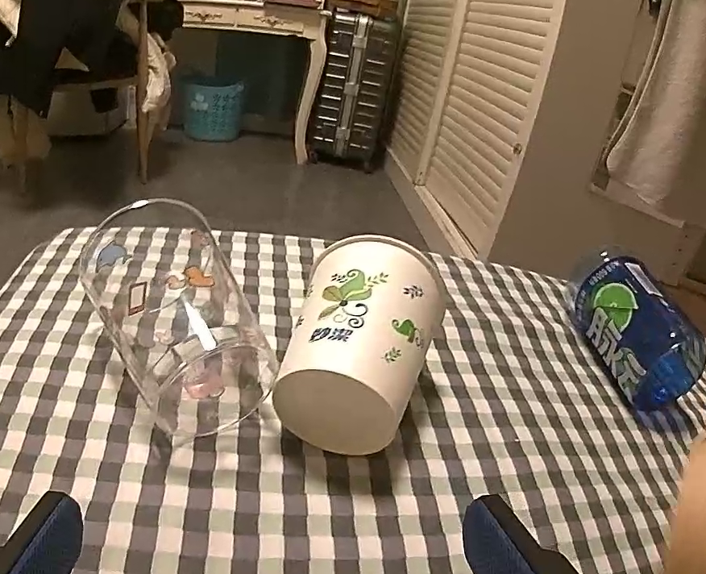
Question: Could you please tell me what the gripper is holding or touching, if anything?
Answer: The gripper does not appear to be holding anything.

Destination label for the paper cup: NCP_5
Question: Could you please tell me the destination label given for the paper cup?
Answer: The destination label for the paper cup is NCP_5.

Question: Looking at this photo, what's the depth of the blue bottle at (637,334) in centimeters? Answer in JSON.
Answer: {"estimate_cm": 28}

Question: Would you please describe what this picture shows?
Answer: A clear glass with colorful designs, a white paper cup with green and blue prints, and a blue bottle are on a checkered cloth, with a desk, a suitcase and louvered doors in the room behind.

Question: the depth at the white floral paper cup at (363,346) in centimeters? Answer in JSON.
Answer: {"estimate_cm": 19}

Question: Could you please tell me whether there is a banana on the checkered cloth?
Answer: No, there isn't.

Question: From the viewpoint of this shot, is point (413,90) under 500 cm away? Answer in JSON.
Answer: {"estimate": true}

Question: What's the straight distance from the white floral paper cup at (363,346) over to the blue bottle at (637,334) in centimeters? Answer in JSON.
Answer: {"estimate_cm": 20}

